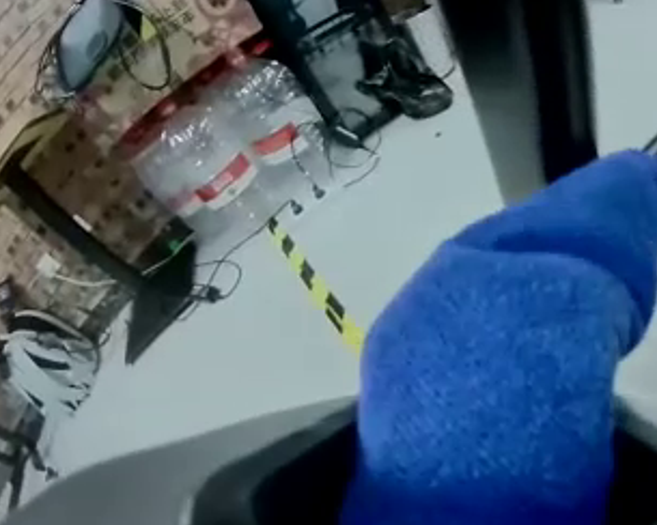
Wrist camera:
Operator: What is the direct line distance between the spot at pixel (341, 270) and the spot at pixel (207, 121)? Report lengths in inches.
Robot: Approximately 23.1 inches
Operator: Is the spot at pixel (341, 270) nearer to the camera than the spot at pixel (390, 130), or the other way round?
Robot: The spot at pixel (341, 270)
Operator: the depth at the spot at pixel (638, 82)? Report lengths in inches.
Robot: Approximately 21.3 inches
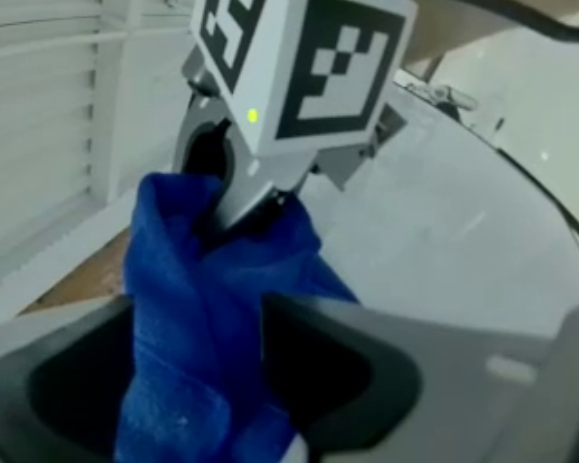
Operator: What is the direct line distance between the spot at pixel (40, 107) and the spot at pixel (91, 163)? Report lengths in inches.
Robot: Approximately 24.0 inches
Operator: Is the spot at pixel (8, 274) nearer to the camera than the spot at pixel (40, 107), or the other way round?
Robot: The spot at pixel (40, 107)
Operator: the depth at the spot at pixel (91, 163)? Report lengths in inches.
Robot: Approximately 55.0 inches
